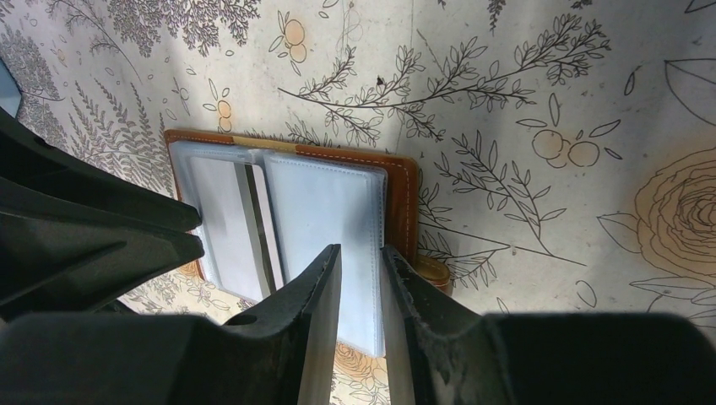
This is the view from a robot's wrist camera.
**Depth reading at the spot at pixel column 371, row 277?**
16.4 cm.

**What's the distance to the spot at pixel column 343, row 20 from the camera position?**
13.5 cm.

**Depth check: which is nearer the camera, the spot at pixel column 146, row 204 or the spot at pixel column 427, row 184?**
The spot at pixel column 427, row 184.

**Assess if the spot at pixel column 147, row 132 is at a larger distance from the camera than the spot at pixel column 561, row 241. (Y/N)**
Y.

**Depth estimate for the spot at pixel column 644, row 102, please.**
9.8 cm.

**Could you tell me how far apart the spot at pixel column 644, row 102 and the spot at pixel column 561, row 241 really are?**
4.8 cm.

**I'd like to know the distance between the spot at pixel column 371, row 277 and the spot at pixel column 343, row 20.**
10.5 cm.

